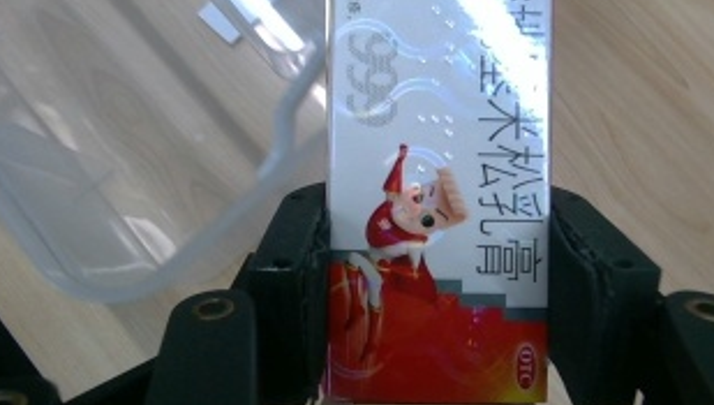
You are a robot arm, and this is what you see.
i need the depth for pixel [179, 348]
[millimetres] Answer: around 63 millimetres
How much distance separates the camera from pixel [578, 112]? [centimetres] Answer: around 31.4 centimetres
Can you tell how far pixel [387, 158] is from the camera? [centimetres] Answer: around 9.0 centimetres
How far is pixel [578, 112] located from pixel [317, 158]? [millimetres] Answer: around 170 millimetres
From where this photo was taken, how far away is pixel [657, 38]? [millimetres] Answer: around 319 millimetres
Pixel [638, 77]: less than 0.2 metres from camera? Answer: no
